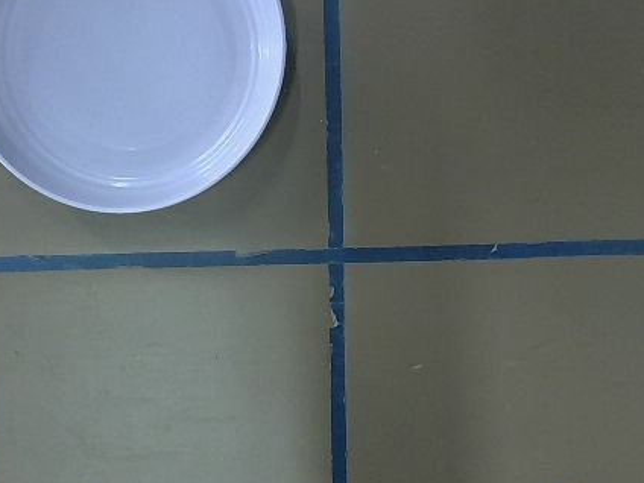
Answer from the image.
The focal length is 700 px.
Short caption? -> Pale plate on a taped surface
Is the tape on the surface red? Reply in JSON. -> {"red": false, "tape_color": "blue"}
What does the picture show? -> A pale, round plate sits at the upper left of a dull grey-brown surface divided by crossing strips of blue tape.
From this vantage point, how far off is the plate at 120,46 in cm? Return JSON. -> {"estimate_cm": 44.3}
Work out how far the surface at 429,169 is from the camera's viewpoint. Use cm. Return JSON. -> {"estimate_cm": 46.0}
